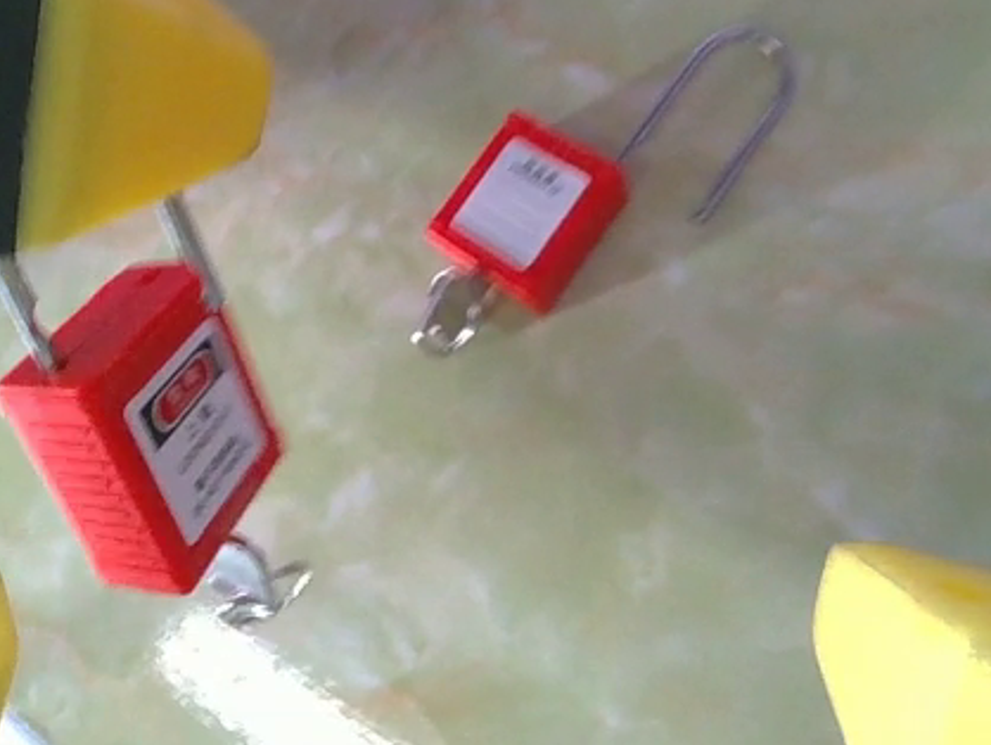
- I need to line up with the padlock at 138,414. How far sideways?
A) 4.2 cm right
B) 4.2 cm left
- B
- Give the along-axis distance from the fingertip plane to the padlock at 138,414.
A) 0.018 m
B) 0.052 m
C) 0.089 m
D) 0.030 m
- B
